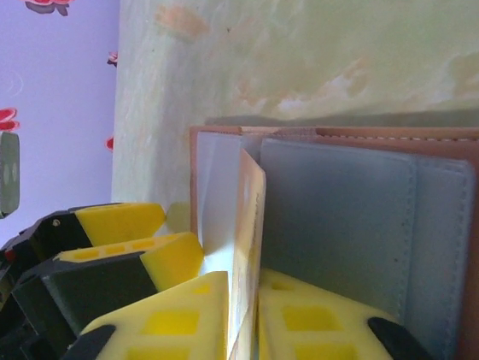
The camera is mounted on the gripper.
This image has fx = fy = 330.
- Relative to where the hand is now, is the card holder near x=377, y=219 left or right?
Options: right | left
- right
